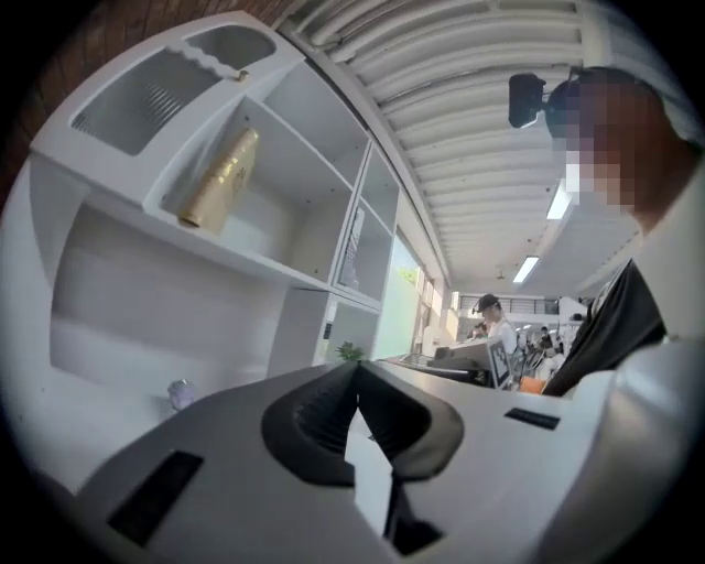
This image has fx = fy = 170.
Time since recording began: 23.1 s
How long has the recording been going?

23.1 s

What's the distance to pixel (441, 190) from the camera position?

1.84 meters

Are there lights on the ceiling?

Yes, there are.

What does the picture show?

A fisheye view past a gripper's black-lined jaws shows a white shelving unit holding a gold-coloured object, with a person wearing head-mounted gear on the right and other people in a large room behind.

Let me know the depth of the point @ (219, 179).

0.21 meters

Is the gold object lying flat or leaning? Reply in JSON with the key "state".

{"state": "leaning"}

